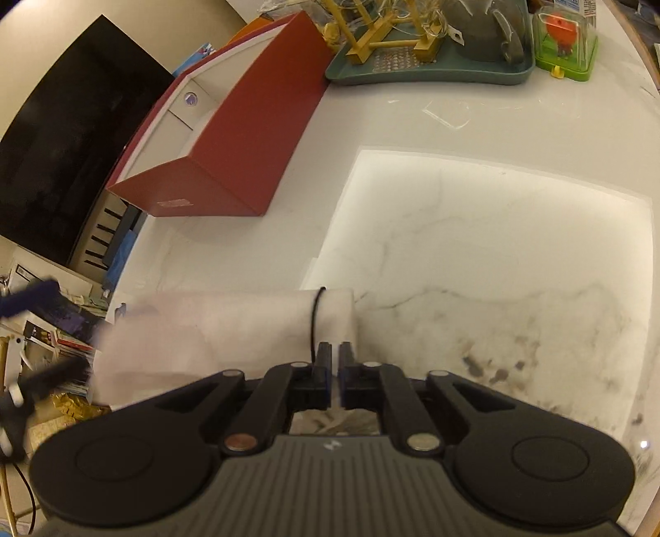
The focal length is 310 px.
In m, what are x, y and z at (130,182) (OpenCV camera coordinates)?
(-0.239, -0.119, 0.289)

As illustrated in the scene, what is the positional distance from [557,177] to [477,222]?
0.238 ft

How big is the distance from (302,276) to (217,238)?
12.6 cm

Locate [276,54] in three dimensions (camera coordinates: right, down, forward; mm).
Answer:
(-61, -245, 256)

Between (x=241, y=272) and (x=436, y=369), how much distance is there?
0.181 meters

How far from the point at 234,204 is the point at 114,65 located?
5.477 feet

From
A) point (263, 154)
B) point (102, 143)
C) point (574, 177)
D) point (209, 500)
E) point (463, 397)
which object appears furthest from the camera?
point (102, 143)

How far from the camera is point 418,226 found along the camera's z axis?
19.9cm

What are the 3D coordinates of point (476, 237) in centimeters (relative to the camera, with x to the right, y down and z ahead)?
(9.0, -2.9, 17.8)

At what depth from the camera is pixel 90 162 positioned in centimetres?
112.3

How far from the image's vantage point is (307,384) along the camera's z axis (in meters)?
0.093

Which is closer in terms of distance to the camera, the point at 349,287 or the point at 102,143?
the point at 349,287

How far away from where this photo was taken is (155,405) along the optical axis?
0.211 feet

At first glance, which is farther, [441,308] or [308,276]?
[308,276]

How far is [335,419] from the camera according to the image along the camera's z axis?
0.159 m

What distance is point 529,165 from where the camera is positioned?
0.567ft

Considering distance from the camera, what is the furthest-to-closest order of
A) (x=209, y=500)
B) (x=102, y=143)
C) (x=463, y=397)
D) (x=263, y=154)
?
(x=102, y=143) → (x=263, y=154) → (x=463, y=397) → (x=209, y=500)

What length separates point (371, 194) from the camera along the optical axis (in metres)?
0.226

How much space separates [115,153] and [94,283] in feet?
2.288

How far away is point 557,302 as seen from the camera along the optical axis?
0.141 m

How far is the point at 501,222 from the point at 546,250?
0.035 metres

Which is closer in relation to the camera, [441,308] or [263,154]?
[441,308]

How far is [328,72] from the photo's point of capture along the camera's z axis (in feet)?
0.984
